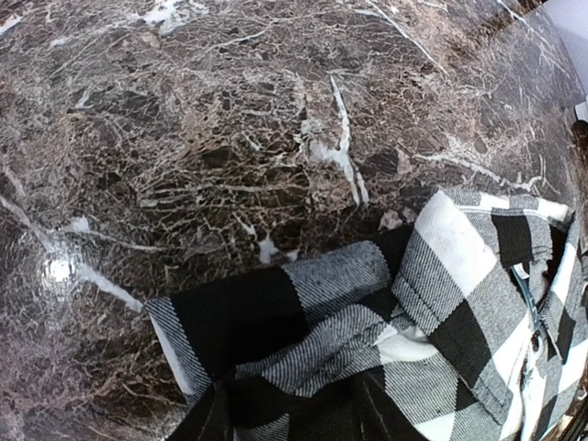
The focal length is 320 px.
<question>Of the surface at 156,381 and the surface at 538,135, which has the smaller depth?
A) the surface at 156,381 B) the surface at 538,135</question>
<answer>A</answer>
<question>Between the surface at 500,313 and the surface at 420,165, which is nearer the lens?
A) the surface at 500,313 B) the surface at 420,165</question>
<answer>A</answer>
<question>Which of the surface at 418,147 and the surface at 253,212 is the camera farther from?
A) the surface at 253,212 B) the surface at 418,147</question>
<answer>B</answer>
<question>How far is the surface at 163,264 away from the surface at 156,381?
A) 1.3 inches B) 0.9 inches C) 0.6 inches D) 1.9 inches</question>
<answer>D</answer>
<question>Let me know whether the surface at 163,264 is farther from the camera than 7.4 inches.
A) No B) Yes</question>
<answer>A</answer>
